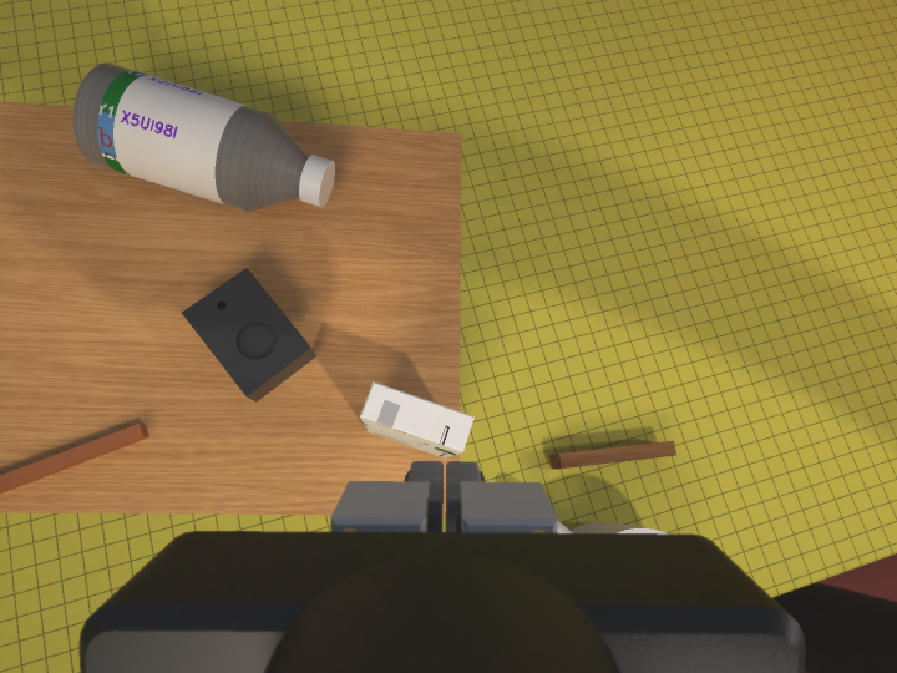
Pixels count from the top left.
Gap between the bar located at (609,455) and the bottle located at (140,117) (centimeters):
21.5
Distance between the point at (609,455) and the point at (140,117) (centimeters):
34.2
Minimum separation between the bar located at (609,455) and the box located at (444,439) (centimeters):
6.4
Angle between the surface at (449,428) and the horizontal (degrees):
0
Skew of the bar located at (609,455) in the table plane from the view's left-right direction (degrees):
6
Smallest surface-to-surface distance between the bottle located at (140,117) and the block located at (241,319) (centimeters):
3.8
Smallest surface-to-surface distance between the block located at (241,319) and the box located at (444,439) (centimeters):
5.1
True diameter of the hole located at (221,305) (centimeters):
0.6
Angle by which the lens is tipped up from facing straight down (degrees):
15
